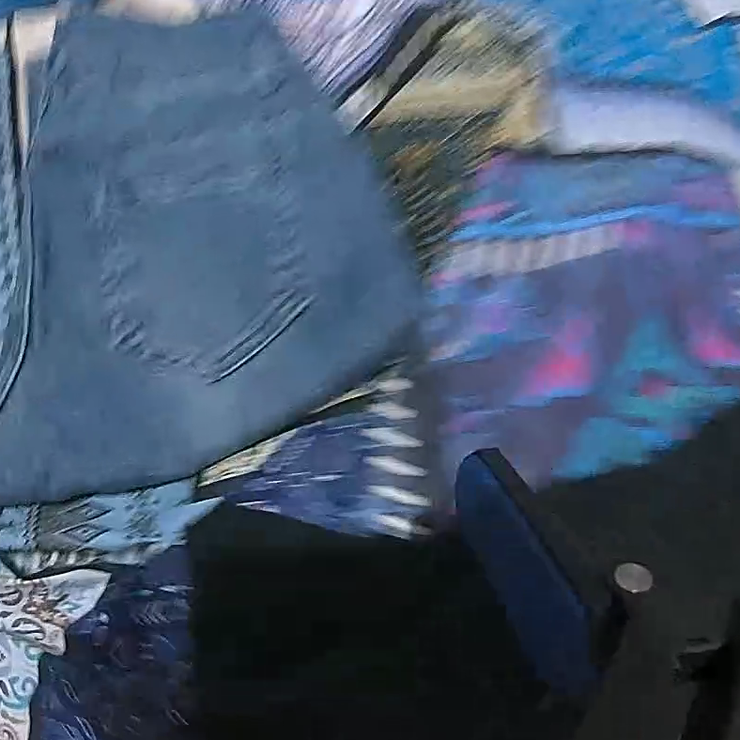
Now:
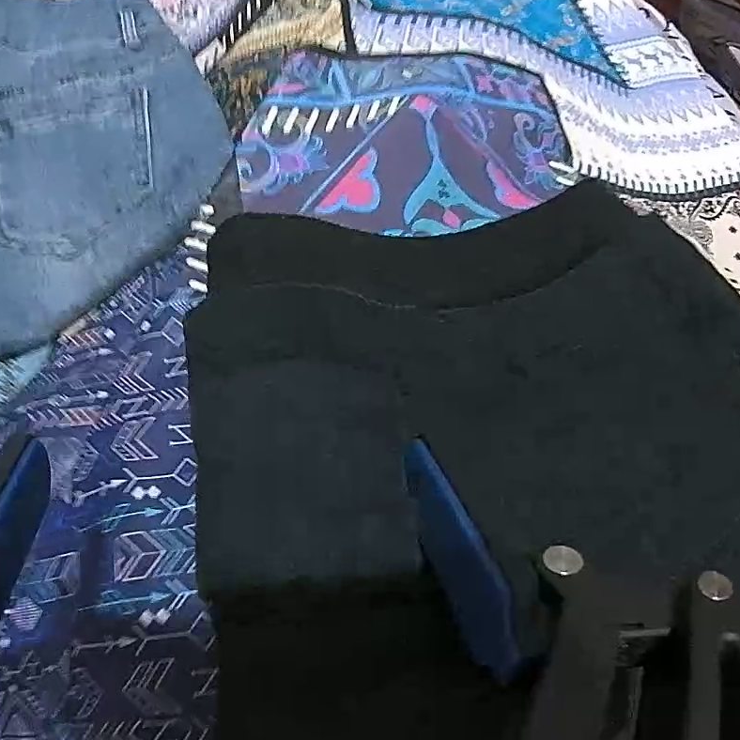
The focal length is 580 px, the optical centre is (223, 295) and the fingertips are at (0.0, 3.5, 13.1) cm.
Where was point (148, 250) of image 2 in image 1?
[312, 391]
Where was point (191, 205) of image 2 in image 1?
[368, 350]
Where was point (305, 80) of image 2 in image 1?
[505, 198]
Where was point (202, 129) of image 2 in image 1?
[360, 216]
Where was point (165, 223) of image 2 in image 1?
[332, 357]
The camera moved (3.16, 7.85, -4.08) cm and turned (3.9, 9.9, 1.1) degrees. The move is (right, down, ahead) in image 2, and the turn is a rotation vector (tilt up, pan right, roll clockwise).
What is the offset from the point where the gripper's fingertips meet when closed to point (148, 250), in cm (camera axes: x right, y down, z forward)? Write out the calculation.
In image 1: (312, 391)
Lens distortion: small
Corrected for the turn = (312, 391) rotated by (-3.9, -9.9, -1.1) degrees = (214, 430)
Disparity in y = 430 - 250 = 180 px
Pixels from centre = 430 - 295 = 135 px
Depth = (focal length * move down - pixels from centre * move ahead) / disparity = (580 * 7.85 - 135 * (-4.08)) / 180 = (4553 - (-550.8)) / 180 = 5103.8 / 180 = 28.4 cm
Right of the camera = (x - centre x) * depth / focal length = (148 - 223) * 28.4 / 580 = -3.7 cm
Down from the camera = (y - centre y) * depth / focal length = (250 - 295) * 28.4 / 580 = -2.2 cm
From the fingertips = (right, down, depth) - fingertips = (-3.7, -2.2, 28.4) - (0.0, 3.5, 13.1) = (-3.7, -5.7, 15.3) cm
Between the fingers? no
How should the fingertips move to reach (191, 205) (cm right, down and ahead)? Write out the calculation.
In image 1: (368, 350)
Lens distortion: small
Corrected for the turn = (368, 350) rotated by (-3.9, -9.9, -1.1) degrees = (267, 386)
Disparity in y = 386 - 205 = 181 px
Pixels from centre = 386 - 295 = 91 px
Depth = (focal length * move down - pixels from centre * move ahead) / disparity = (580 * 7.85 - 91 * (-4.08)) / 181 = (4553 - (-371.28)) / 181 = 4924.28 / 181 = 27.2 cm
Right of the camera = (x - centre x) * depth / focal length = (191 - 223) * 27.2 / 580 = -1.5 cm
Down from the camera = (y - centre y) * depth / focal length = (205 - 295) * 27.2 / 580 = -4.2 cm
From the fingertips = (right, down, depth) - fingertips = (-1.5, -4.2, 27.2) - (0.0, 3.5, 13.1) = (-1.5, -7.7, 14.1) cm
Between the fingers? no
